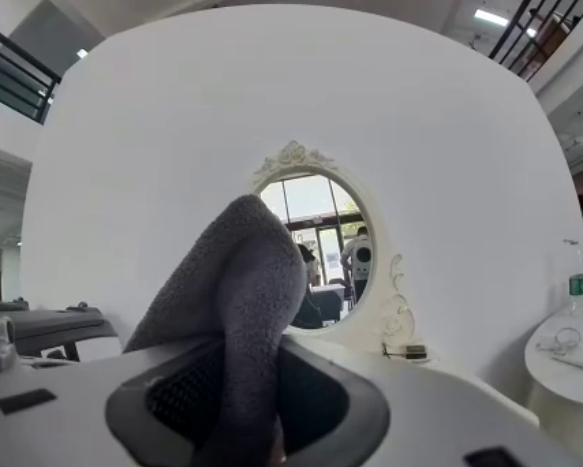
If I'm looking through this camera, how far away is the cloth located at [239, 296] (inches)?

3.5 inches.

Tell me whether the surface at [299, 141] is closer to the camera than the surface at [417, 303]. (Y/N)

N.

Could you estimate how far the surface at [311, 157] is from the camera (inches)?

28.0 inches.

